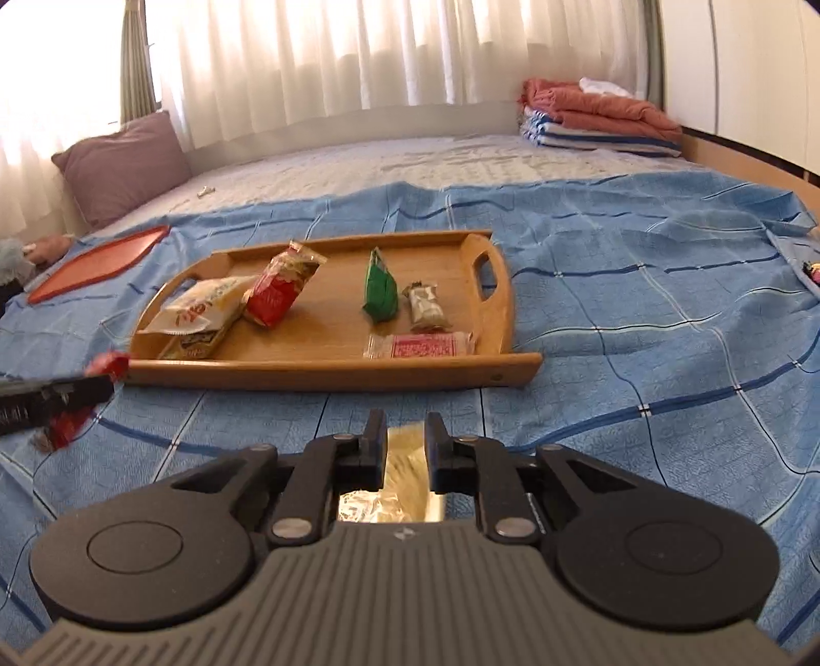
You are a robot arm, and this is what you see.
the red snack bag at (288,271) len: 8.7 cm
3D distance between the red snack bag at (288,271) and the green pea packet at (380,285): 8.8 cm
